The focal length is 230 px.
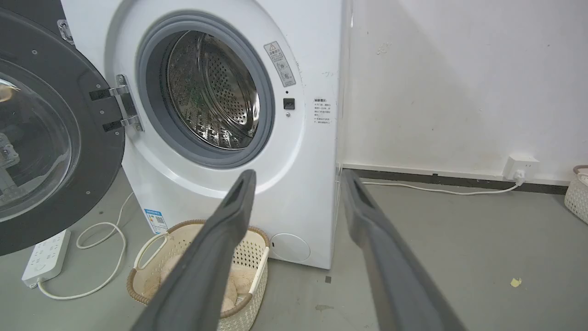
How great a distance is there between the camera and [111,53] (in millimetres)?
490

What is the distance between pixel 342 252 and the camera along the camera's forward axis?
27.79 inches

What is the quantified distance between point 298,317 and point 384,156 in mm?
703

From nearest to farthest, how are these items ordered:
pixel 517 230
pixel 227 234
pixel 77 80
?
1. pixel 227 234
2. pixel 77 80
3. pixel 517 230

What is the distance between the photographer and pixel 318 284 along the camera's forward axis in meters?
0.618

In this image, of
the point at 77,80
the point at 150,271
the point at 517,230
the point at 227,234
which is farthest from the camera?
the point at 517,230

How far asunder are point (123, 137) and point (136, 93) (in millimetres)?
112

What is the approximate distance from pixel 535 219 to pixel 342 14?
99.4cm

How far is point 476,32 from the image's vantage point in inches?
27.58

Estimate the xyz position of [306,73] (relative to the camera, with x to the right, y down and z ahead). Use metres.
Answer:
(0.027, -0.155, 0.387)

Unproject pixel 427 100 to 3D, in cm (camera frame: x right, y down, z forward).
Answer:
(51.1, -23.5, 82.7)

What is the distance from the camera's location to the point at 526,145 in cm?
82.1

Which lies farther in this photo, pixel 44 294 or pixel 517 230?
pixel 517 230

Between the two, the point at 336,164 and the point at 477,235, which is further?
the point at 477,235

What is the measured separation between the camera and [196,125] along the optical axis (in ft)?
2.258

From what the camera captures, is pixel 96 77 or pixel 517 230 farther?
pixel 517 230

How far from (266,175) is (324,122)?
0.651ft

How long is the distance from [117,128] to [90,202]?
189 millimetres

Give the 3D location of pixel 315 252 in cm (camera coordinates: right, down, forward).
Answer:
(6.6, 23.6, 59.6)

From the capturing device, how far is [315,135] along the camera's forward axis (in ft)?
1.427

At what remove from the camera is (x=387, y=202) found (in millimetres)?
896

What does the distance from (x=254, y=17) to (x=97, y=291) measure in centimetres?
82.5

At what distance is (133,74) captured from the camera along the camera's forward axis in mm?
509
